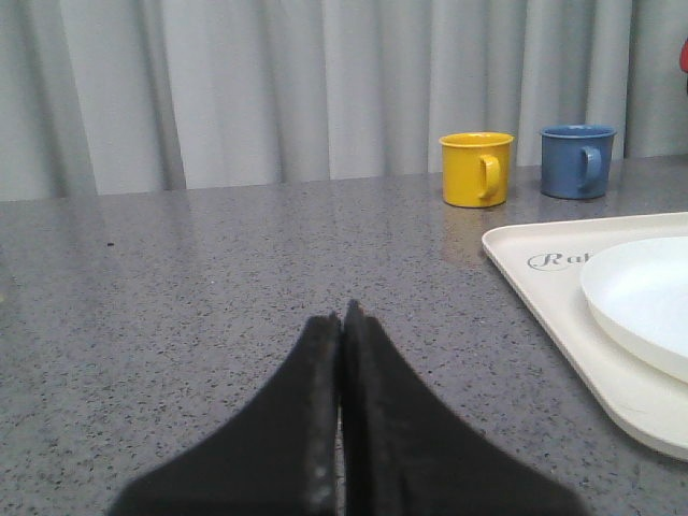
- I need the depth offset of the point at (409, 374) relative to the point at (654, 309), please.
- approximately -9 in
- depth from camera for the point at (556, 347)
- approximately 12 in
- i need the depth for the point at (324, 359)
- approximately 4 in
